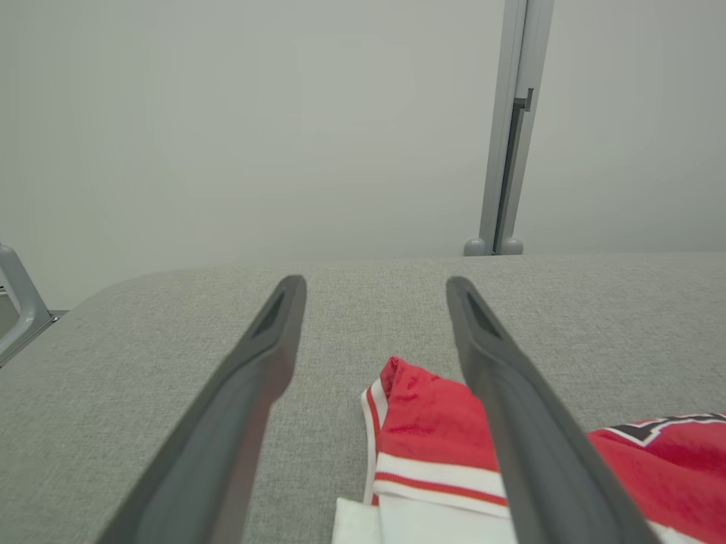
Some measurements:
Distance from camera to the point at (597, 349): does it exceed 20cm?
yes
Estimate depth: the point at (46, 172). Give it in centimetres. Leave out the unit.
72.0
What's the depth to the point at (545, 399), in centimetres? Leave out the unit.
6.6
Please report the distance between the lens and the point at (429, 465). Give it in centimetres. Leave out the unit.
17.3
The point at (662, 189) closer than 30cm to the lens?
no
